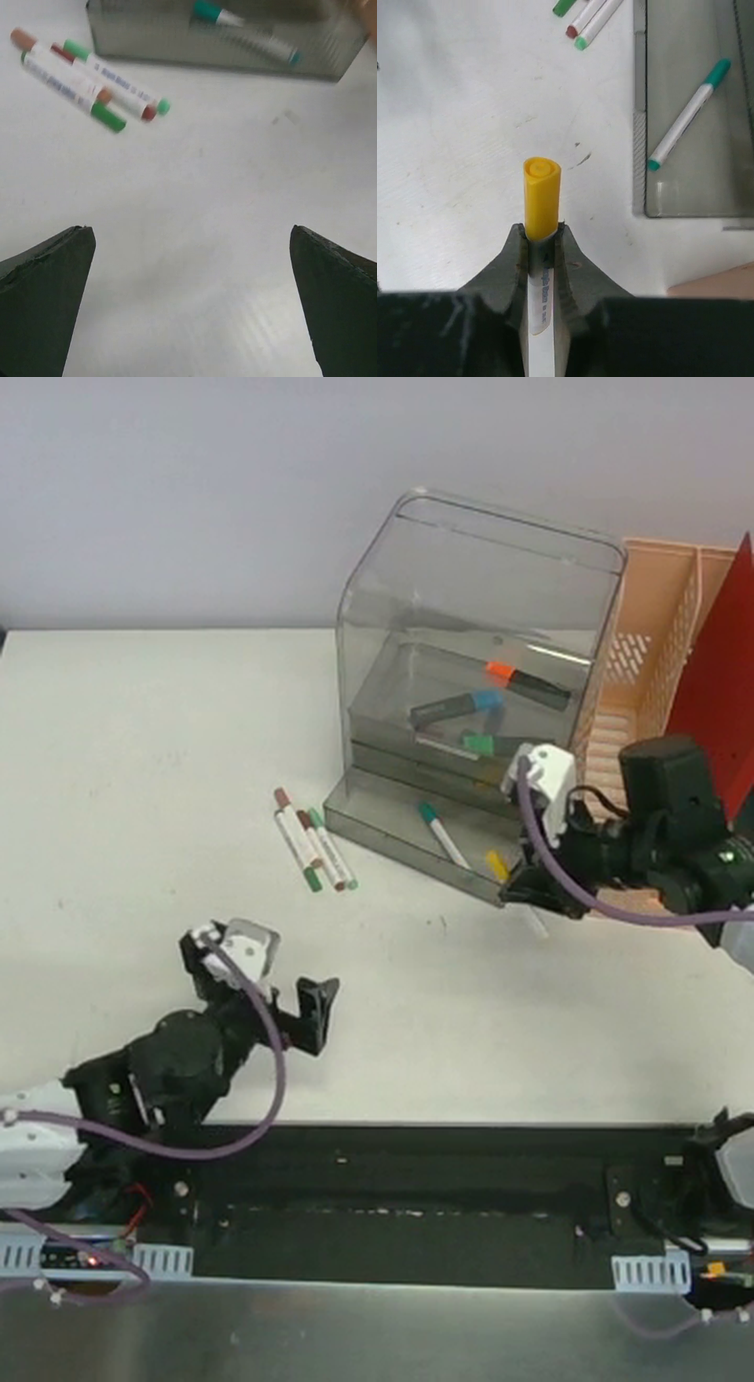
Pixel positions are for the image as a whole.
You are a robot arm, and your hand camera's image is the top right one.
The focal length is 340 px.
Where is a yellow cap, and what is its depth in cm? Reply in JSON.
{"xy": [541, 187], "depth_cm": 10.8}
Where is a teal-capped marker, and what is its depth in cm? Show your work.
Location: (688, 113)
Endpoints: (649, 169), (728, 59)
Size in pixels = √((728 - 649)² + (169 - 59)²) = 135 px
Actual size ≈ 12.5 cm
Distance = focal length × actual size / size in pixels = 340 × 12.5 / 135 = 31.5 cm
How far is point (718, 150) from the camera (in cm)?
31.8
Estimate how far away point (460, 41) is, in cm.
34.8
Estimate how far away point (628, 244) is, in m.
0.316
